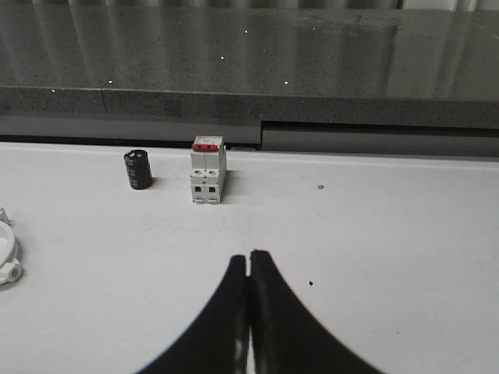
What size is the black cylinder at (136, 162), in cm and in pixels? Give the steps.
Actual size ≈ 5.2 cm
Edge pixels: (134, 149), (142, 188)
Size in pixels = sqrt((142 - 134)^2 + (188 - 149)^2) = 40 px
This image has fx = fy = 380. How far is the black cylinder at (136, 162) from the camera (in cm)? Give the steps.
Distance = focal length * actual size / size in pixels = 380 * 5.2 / 40 = 49.4 cm
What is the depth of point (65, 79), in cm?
58.0
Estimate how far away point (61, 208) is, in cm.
48.3
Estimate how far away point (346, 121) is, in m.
0.544
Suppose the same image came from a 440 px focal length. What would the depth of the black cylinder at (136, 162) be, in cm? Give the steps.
Distance = focal length * actual size / size in pixels = 440 * 5.2 / 40 = 57.2 cm
